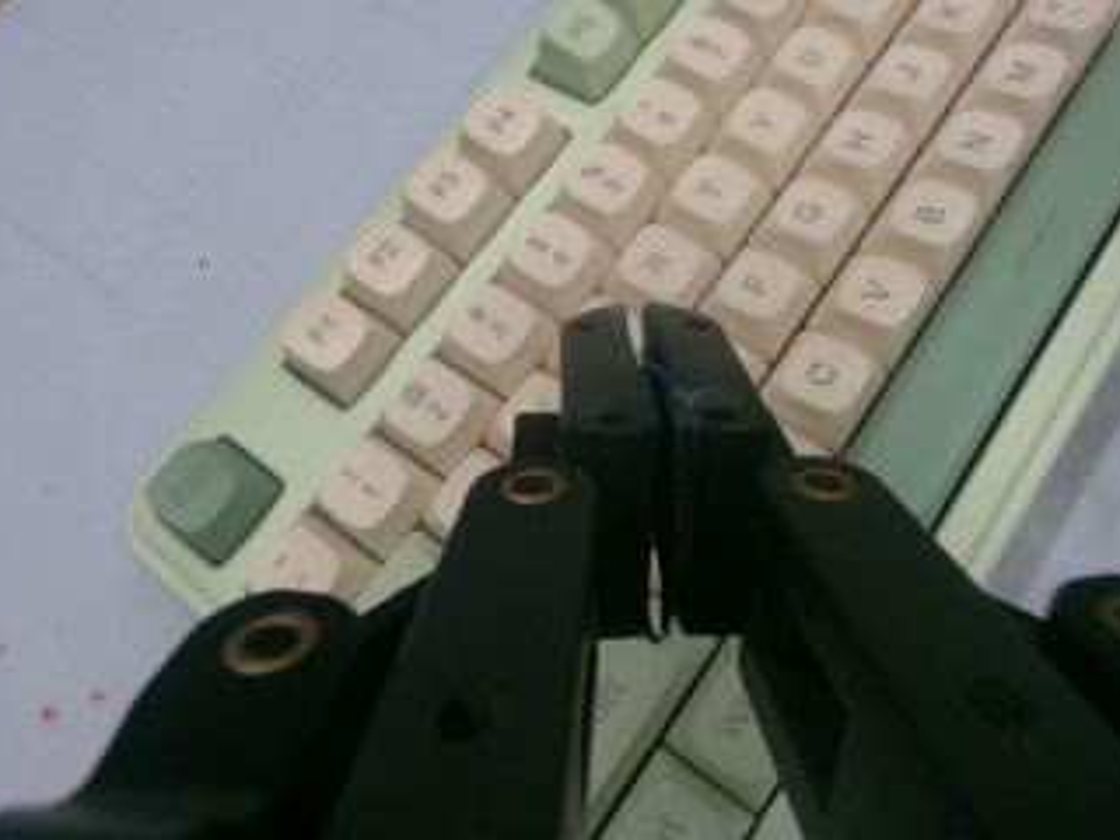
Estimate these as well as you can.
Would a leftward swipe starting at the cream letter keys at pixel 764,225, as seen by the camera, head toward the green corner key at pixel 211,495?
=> yes
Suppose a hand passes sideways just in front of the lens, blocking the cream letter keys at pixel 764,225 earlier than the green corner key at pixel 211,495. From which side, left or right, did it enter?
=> right
